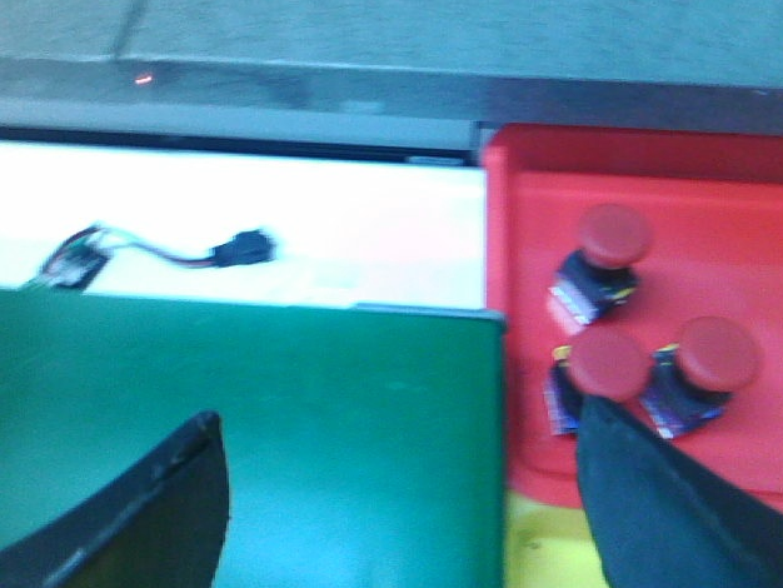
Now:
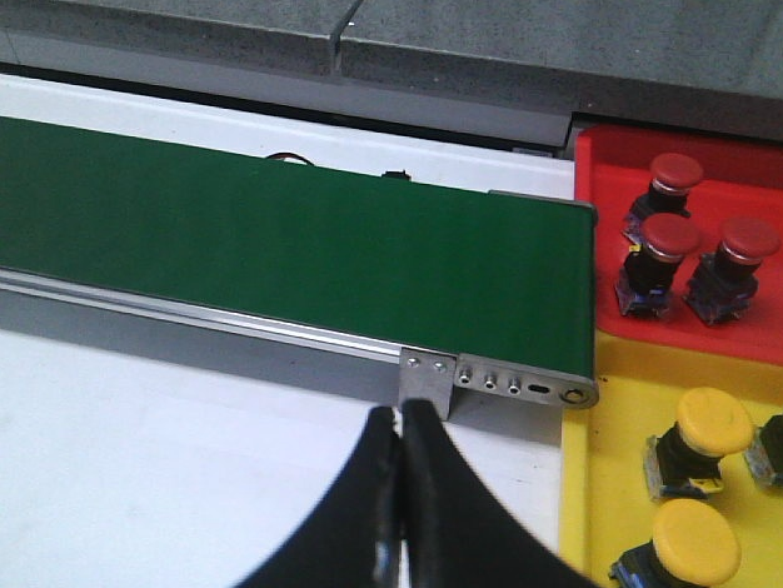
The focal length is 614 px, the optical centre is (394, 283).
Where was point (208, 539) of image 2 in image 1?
out of view
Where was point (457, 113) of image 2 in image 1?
[324, 124]
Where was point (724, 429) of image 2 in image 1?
out of view
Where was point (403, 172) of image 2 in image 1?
[260, 230]
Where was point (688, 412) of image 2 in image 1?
out of view
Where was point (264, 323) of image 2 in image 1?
out of view
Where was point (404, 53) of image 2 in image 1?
[225, 68]
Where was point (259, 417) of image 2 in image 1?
out of view
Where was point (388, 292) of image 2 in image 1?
hidden
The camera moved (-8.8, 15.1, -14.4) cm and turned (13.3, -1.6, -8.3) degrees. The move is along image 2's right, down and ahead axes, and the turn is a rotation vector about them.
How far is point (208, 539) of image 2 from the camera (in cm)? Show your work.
In image 1: out of view, so can't triangulate
Depth ≈ 35.0 cm
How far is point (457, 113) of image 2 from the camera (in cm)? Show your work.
In image 1: (324, 124)
Lens distortion: small
With the camera's turn undone = (324, 124) rotated by (-13.3, 1.6, 8.3) degrees = (356, 263)
Disparity in y = 263 − 113 = 150 px
Pixels from centre = 263 − 283 = -20 px
Depth = (focal length × move down − pixels from centre × move ahead) / disparity = (614 × 15.1 − (-20) × (-14.4)) / 150 = (9271.4 − 288) / 150 = 8983.4 / 150 = 59.9 cm
